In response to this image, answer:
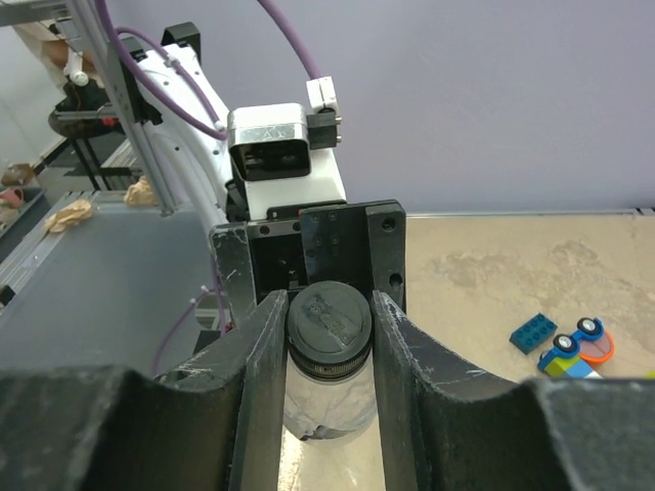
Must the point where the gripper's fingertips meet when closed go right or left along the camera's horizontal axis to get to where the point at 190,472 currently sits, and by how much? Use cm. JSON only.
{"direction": "left", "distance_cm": 2.0}

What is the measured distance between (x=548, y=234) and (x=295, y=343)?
0.748 m

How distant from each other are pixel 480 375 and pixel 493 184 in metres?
0.813

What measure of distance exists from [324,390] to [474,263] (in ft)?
1.995

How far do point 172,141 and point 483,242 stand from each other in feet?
1.813

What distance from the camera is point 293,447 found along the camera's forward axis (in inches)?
19.99

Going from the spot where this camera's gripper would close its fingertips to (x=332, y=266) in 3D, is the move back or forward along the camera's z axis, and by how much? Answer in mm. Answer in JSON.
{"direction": "forward", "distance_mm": 98}

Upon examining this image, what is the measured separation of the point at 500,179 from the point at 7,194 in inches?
100.72

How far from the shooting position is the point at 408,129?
742mm

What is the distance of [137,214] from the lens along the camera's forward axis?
2.900 ft

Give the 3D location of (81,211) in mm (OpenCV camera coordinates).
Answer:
(-547, -87, 858)

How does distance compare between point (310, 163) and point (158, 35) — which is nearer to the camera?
point (310, 163)

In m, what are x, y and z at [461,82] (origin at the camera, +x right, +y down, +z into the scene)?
(0.213, -0.287, 0.678)

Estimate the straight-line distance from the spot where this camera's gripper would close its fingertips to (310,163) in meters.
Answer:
0.104

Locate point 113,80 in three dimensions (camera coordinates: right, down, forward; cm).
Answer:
(-24.7, -19.0, 44.1)

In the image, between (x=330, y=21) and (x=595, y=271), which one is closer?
(x=330, y=21)

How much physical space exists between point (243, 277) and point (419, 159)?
629mm

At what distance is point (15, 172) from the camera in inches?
93.38

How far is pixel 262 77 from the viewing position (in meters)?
0.692

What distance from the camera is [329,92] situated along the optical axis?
0.223 metres

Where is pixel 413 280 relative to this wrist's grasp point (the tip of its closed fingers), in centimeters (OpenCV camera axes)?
(13.6, 3.2, 54.3)

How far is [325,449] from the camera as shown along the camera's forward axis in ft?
1.647

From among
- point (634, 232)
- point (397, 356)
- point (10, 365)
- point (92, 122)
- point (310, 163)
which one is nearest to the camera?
point (397, 356)

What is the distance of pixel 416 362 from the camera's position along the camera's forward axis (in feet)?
0.266

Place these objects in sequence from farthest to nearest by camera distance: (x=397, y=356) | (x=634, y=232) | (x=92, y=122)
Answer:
(x=92, y=122), (x=634, y=232), (x=397, y=356)

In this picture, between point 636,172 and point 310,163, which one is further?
point 636,172

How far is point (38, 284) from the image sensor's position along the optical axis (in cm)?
74.8
